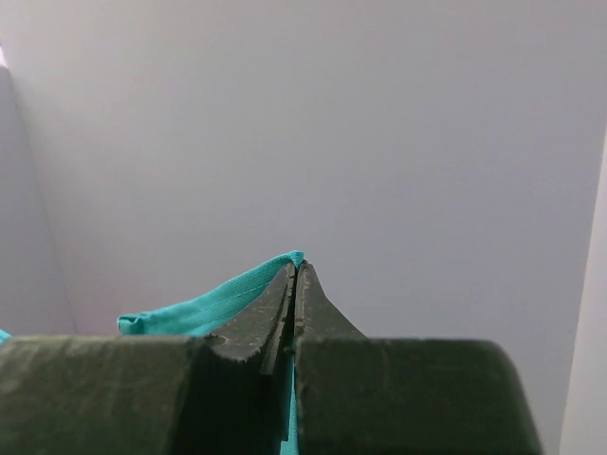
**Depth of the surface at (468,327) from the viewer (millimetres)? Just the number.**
724

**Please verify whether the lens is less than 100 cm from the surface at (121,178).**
Yes

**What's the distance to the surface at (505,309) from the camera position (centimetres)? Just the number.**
69.5

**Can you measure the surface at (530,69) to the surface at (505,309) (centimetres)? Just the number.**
41.9

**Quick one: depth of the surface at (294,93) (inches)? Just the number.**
27.1

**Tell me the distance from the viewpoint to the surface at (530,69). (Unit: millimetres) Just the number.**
579

